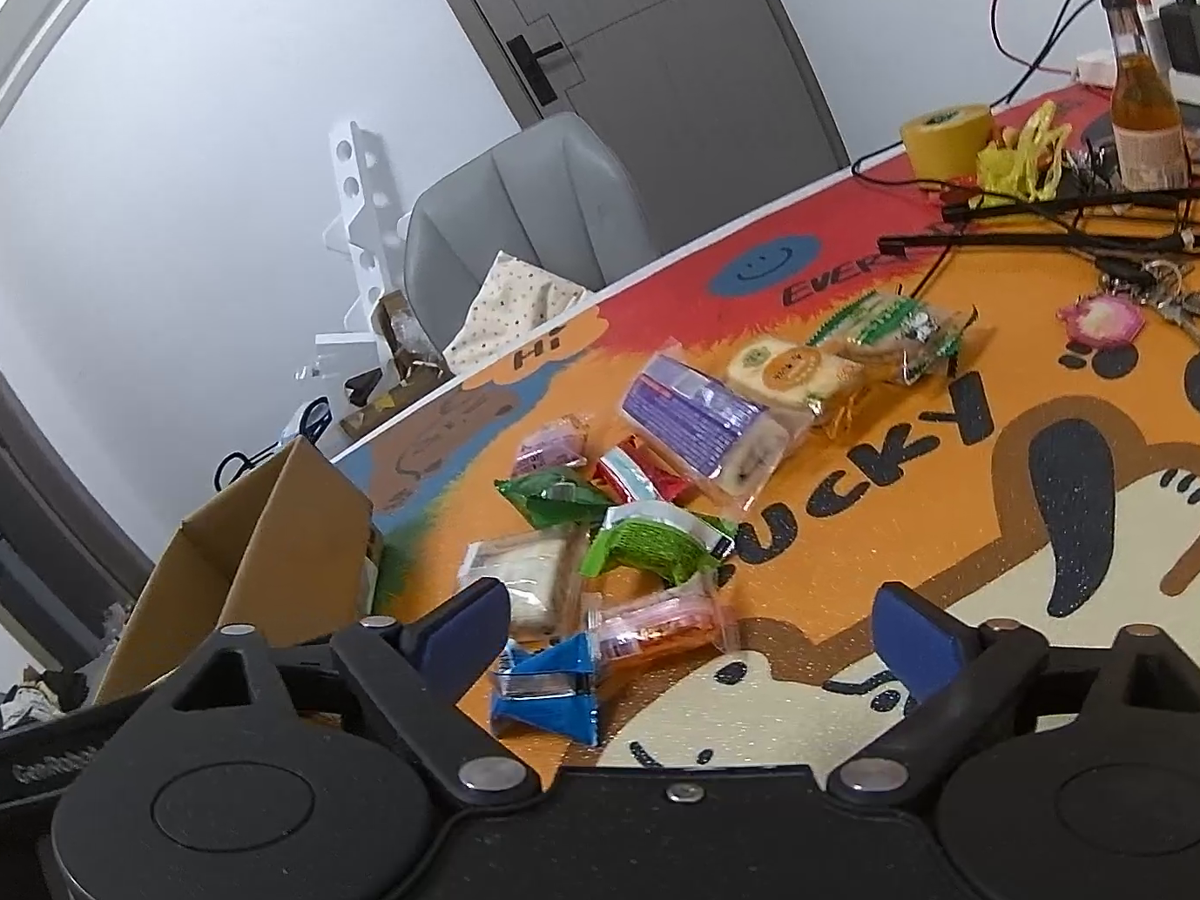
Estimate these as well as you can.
- how long the green packet seen at <552, 499> is, in cm?
- 5.4 centimetres.
- What distance is there between the brown bottle seen at <1147, 121> and the green packet seen at <552, 499>, in cm?
- 42.3 centimetres.
